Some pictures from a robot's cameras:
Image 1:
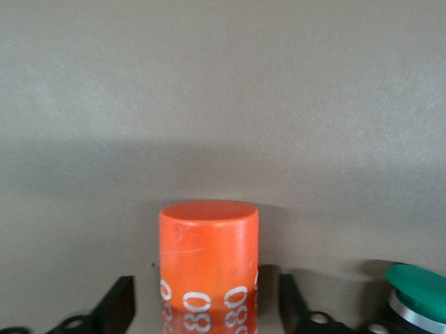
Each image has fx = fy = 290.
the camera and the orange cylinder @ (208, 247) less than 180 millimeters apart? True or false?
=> true
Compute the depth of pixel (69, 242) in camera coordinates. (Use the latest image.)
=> 169 millimeters
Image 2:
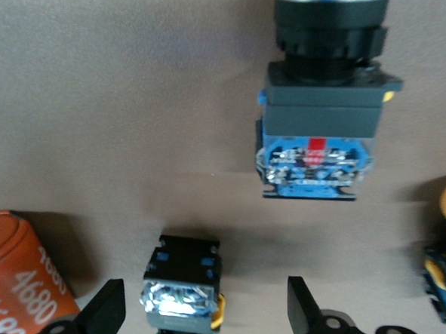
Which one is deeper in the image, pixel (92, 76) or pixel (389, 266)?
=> pixel (389, 266)
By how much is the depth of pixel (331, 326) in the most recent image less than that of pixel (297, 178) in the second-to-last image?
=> 49 millimeters
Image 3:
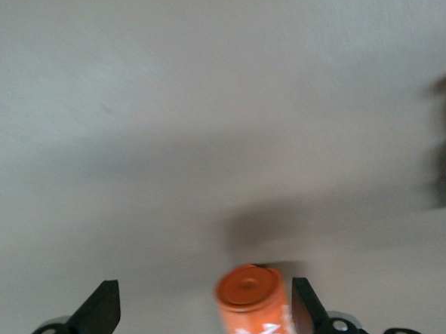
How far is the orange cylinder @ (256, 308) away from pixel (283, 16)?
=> 170 millimeters
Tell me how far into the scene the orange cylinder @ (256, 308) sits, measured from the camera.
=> 176 millimeters
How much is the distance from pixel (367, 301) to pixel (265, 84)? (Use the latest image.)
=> 167 millimeters
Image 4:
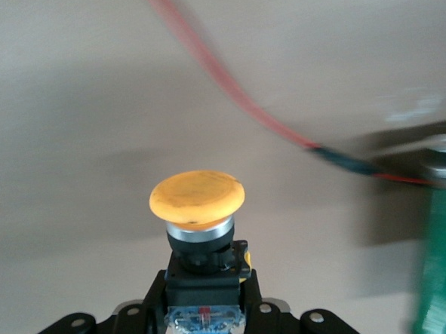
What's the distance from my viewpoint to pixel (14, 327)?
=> 302 millimeters
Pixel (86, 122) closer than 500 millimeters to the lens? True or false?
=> true
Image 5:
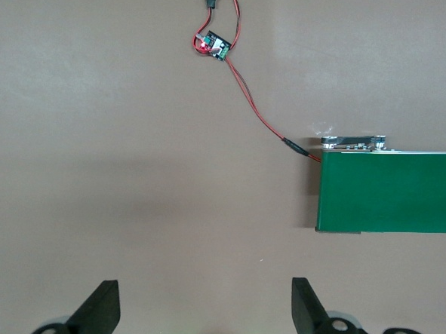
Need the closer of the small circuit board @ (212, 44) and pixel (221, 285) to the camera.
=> the small circuit board @ (212, 44)
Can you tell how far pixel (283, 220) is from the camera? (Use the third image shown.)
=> 196 millimeters
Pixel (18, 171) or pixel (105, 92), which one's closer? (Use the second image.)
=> pixel (105, 92)
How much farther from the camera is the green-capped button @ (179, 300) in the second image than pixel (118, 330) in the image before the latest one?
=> 33 millimeters
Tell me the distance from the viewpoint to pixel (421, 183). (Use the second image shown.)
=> 124 millimeters
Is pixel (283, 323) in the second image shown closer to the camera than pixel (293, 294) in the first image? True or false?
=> false
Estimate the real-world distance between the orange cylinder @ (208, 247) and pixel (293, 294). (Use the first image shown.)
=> 46 millimeters
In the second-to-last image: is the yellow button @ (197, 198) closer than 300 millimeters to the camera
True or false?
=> true
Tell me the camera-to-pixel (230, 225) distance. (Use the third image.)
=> 202 millimeters
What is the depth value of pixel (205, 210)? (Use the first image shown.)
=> 137 millimeters
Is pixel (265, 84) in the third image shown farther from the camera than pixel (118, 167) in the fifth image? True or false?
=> false
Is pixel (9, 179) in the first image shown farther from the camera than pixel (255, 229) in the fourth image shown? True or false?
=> false
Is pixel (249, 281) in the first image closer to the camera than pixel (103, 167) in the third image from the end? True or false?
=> true
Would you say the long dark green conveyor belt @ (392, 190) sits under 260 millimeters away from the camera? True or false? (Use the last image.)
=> false
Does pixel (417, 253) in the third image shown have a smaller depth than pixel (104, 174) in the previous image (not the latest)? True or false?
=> true
